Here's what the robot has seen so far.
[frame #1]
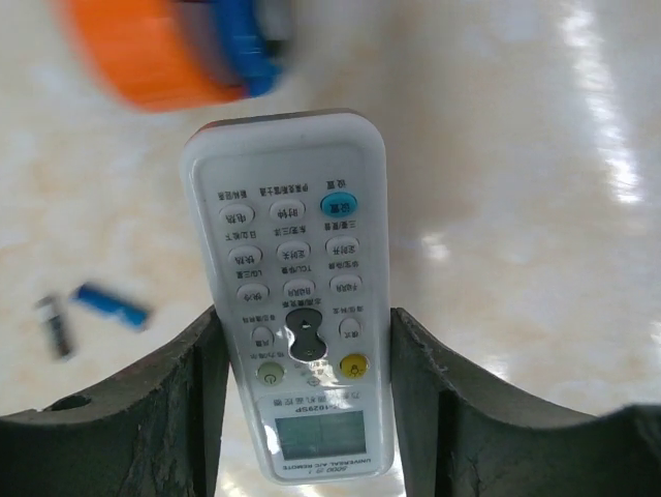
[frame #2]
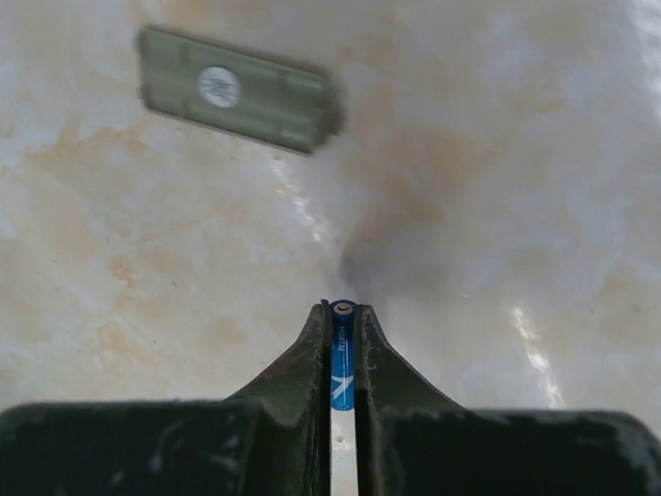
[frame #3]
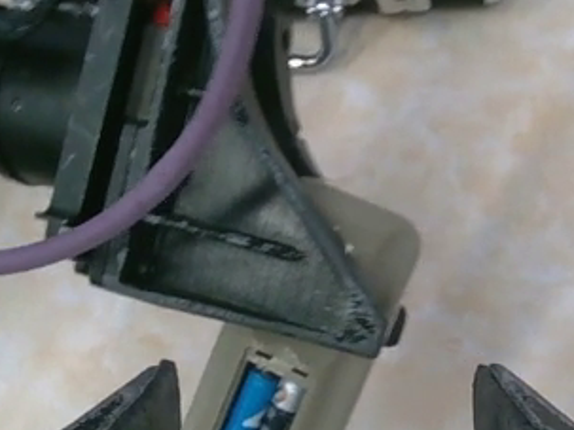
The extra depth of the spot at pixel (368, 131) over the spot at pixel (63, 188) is twenty-two centimetres.
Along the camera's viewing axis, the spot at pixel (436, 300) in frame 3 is forty-one centimetres out.
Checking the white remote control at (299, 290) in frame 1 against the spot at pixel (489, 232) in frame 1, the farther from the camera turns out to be the spot at pixel (489, 232) in frame 1.
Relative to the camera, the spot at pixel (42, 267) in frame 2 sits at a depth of twenty centimetres.
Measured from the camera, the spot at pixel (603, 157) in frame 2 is eleven centimetres away.
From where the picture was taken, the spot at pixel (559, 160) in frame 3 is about forty-two centimetres away.
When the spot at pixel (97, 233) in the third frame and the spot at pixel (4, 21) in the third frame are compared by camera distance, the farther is the spot at pixel (4, 21) in the third frame.
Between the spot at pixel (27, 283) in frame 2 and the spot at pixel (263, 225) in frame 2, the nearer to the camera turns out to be the spot at pixel (263, 225) in frame 2.
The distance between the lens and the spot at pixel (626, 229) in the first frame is sixteen centimetres.
